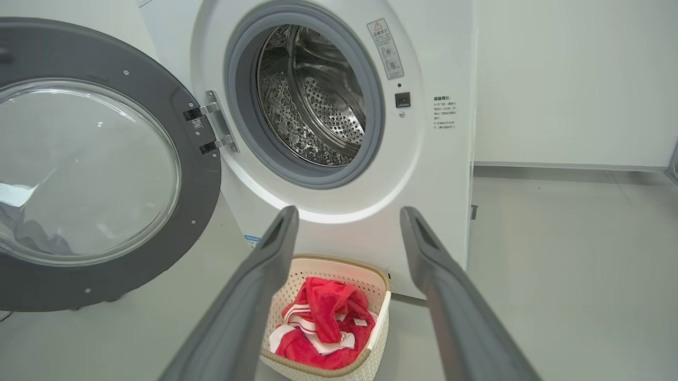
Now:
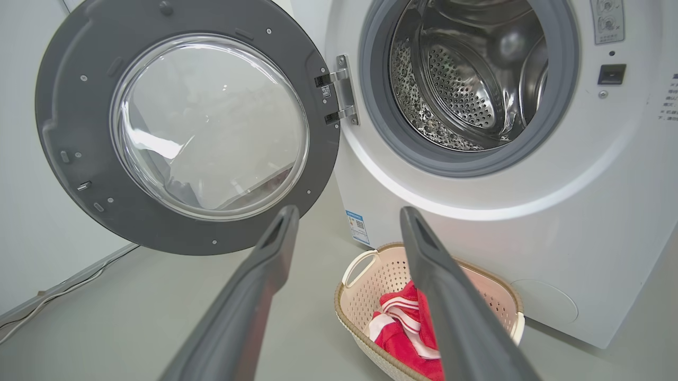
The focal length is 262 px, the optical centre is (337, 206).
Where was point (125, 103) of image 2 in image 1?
out of view
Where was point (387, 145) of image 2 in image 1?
[267, 167]
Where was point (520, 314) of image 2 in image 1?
[388, 292]
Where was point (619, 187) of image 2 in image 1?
[429, 180]
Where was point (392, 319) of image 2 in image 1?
[292, 328]
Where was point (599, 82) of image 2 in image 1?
[397, 106]
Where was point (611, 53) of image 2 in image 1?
[399, 85]
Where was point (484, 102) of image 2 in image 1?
[355, 124]
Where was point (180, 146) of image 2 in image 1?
[31, 190]
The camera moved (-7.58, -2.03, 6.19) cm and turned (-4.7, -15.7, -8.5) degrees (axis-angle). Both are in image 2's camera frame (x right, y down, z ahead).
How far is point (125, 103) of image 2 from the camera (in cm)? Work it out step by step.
Match in image 1: out of view, so can't triangulate
Depth by eye ≈ 33.7 cm
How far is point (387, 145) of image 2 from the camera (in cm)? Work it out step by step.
Match in image 1: (267, 167)
Lens distortion: small
With the camera's turn undone = (267, 167) rotated by (4.7, 15.7, 8.5) degrees = (348, 142)
Disparity in x = 348 - 387 = -39 px
Pixels from centre = 348 - 337 = 11 px
Depth = (focal length × move right - pixels from centre × move ahead) / disparity = (262 × (-7.58) - 11 × 6.19) / (-39) = (-1985.96 - 68.09) / (-39) = -2054.05 / (-39) = 52.7 cm
